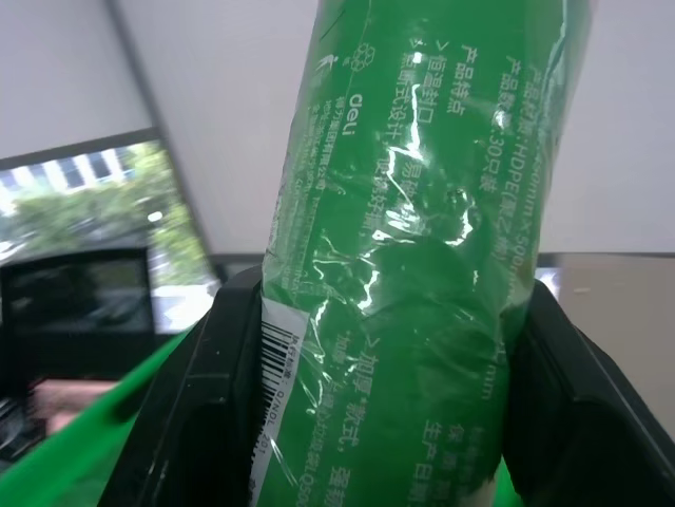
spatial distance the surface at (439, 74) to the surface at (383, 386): 5 centimeters
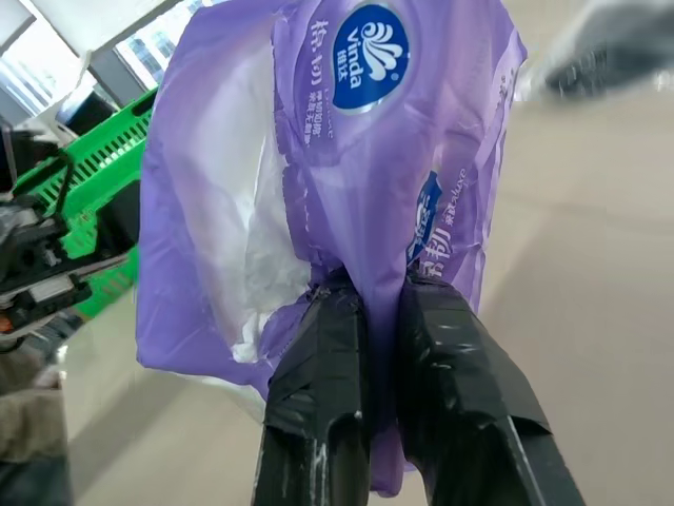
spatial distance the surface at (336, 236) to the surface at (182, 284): 7 centimeters
